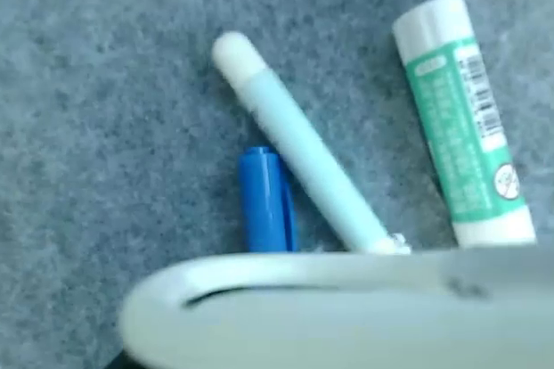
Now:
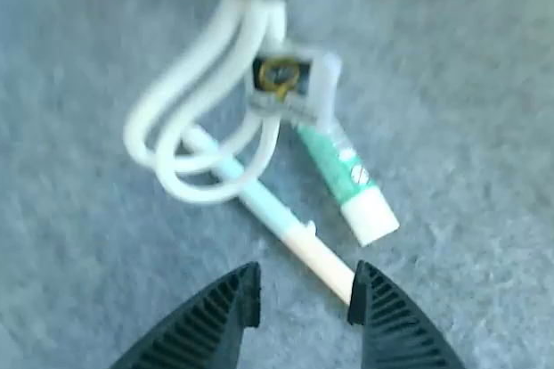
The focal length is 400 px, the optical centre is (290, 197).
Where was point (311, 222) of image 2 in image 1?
[400, 237]
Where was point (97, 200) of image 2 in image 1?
[58, 152]
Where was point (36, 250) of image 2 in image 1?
out of view
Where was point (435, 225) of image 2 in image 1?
out of view
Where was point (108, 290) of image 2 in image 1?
[74, 299]
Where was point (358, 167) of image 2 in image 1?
[507, 169]
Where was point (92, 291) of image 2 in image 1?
[50, 299]
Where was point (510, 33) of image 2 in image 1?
out of view
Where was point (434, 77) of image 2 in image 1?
out of view
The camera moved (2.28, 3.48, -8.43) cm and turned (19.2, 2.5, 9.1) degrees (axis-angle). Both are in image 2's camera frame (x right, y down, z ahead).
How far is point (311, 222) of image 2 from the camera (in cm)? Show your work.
In image 1: (400, 237)
Lens distortion: small
Corrected for the turn = (400, 237) rotated by (-19.2, -2.5, -9.1) degrees = (407, 362)
Shift in y = 362 − 222 = 140 px
Pixels from centre = 362 − 197 = 165 px
Depth = (focal length × move down − pixels from centre × move ahead) / shift = (400 × 3.48 − 165 × (-8.43)) / 140 = (1392 − (-1390.95)) / 140 = 2782.95 / 140 = 19.9 cm
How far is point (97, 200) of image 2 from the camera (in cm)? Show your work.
In image 1: (58, 152)
Lens distortion: small
Corrected for the turn = (58, 152) rotated by (-19.2, -2.5, -9.1) degrees = (32, 330)
Shift in y = 330 − 200 = 130 px
Pixels from centre = 330 − 197 = 133 px
Depth = (focal length × move down − pixels from centre × move ahead) / shift = (400 × 3.48 − 133 × (-8.43)) / 130 = (1392 − (-1121.19)) / 130 = 2513.19 / 130 = 19.3 cm
